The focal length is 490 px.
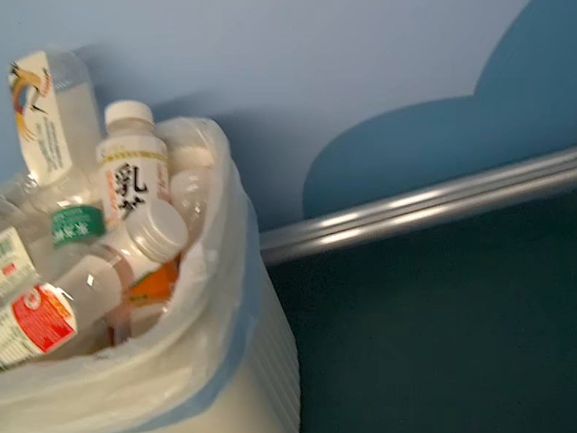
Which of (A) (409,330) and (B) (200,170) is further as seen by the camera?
(A) (409,330)

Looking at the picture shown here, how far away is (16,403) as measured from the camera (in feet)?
1.096

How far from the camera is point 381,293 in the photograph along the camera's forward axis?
2.107 ft

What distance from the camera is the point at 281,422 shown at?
48.6 centimetres

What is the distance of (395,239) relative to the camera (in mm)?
694

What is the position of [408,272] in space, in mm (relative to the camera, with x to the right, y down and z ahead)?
(163, 68, 648)

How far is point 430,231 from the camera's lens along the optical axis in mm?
681

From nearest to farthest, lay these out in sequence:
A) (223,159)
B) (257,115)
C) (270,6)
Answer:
(223,159), (270,6), (257,115)

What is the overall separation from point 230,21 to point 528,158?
0.402m

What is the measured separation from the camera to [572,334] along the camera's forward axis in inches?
20.41

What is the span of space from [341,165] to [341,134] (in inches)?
1.70

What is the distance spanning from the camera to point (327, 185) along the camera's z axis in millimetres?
640

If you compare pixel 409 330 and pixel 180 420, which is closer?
pixel 180 420

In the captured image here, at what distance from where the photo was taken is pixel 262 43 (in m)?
0.516

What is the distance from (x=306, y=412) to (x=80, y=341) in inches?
11.21

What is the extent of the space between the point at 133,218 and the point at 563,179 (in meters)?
0.493

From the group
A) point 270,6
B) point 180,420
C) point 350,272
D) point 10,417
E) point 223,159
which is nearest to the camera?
point 10,417

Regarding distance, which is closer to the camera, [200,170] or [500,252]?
[200,170]

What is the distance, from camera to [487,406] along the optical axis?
1.654ft

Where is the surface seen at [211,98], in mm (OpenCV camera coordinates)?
(-82, -124, 558)

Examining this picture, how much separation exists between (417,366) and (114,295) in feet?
1.137

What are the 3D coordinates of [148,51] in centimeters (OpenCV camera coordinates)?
(-14.0, -16.0, 52.2)

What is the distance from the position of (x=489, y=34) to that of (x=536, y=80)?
88mm
